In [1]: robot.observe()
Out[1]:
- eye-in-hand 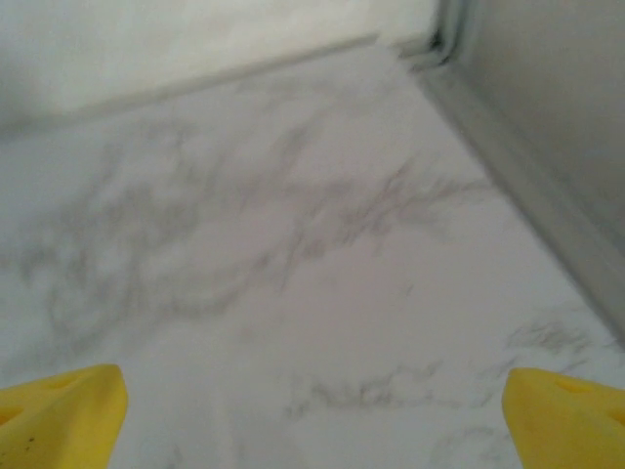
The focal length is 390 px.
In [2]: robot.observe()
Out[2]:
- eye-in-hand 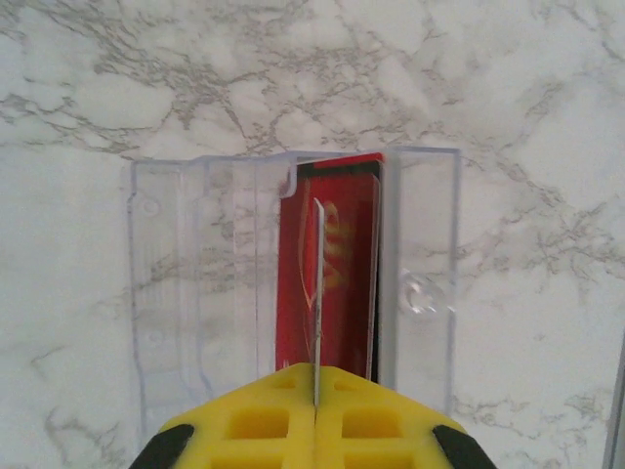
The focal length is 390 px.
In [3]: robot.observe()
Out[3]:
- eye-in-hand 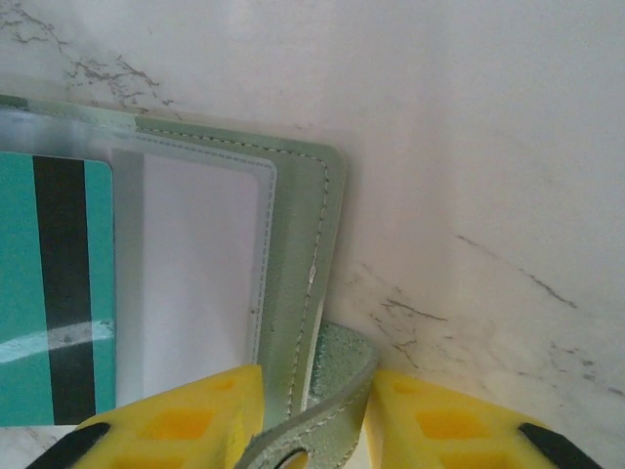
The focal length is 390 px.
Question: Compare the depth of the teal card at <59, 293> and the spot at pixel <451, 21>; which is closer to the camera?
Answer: The spot at pixel <451, 21>.

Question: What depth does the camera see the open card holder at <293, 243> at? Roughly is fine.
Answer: 3 in.

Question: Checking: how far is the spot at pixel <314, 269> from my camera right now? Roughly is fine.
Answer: 3 in.

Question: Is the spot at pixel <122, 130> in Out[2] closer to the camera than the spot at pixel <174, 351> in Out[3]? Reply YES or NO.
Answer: NO.

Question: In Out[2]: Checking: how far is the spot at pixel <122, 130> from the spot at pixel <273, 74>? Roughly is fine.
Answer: 3 in.

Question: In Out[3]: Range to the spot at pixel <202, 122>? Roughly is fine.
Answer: 4 in.

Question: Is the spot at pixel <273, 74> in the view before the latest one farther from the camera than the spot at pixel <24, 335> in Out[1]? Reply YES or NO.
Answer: NO.

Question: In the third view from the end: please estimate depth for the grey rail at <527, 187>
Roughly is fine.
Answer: 13 in.

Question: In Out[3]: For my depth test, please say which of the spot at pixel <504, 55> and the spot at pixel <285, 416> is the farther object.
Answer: The spot at pixel <285, 416>.

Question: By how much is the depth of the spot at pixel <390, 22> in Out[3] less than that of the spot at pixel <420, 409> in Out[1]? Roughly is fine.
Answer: 6 in.

